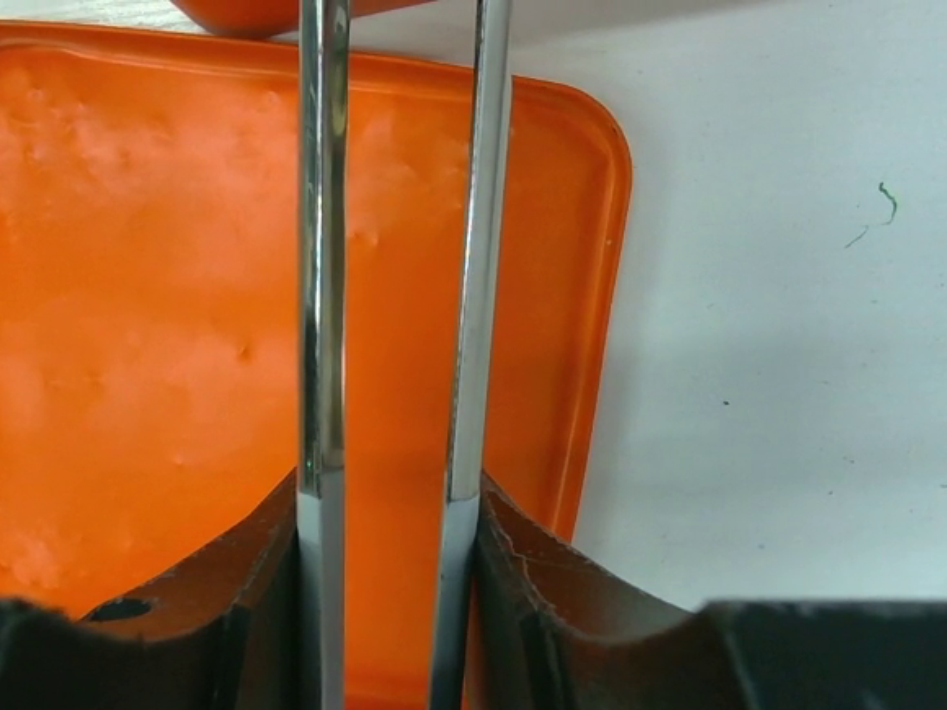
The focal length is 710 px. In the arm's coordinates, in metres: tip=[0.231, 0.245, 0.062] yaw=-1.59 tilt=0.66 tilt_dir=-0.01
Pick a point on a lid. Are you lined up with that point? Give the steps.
Lid: pixel (113, 327)
Where the gripper would land, going straight down: (391, 410)
Offset right in the image: about -0.078 m
Offset up in the image: about 0.023 m
Image right, in the arm's axes = (cos(yaw), sin(yaw)) = (cos(-1.59), sin(-1.59)) = (-0.019, -1.000)
Image up, in the arm's axes = (-sin(yaw), cos(yaw)) = (1.000, -0.019)
Move = offset right * image right + offset up * image up = -0.078 * (-0.019, -1.000) + 0.023 * (1.000, -0.019) = (0.024, 0.078) m
Goal = tip + move = (0.231, 0.245) + (0.024, 0.078) = (0.255, 0.323) m
Length of the move = sqrt(0.024^2 + 0.078^2) = 0.082 m
Lined up (within 0.02 m)? 0.082 >= 0.02, so no
